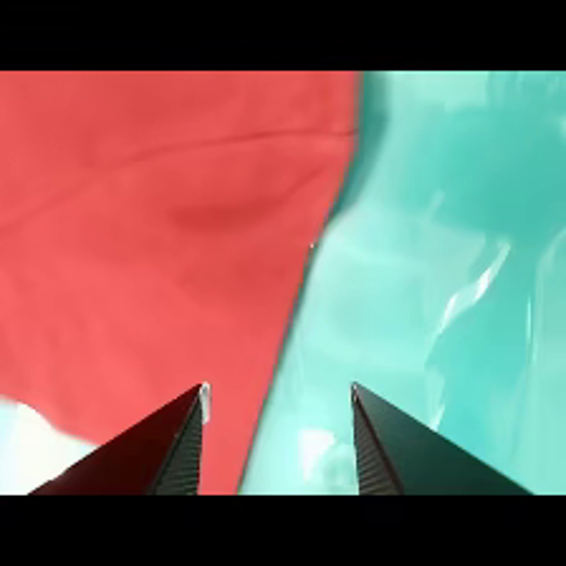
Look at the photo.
depth reading for the surface at (168, 243): 24.8 cm
depth reading for the surface at (69, 329): 29.2 cm
the surface at (84, 307) camera range: 28.1 cm
point-to-point distance the surface at (84, 307)–the surface at (109, 231): 4.6 cm
camera depth of the surface at (178, 372): 28.1 cm
camera depth of the surface at (109, 387): 30.2 cm
range the surface at (69, 329) to the surface at (109, 387): 3.7 cm
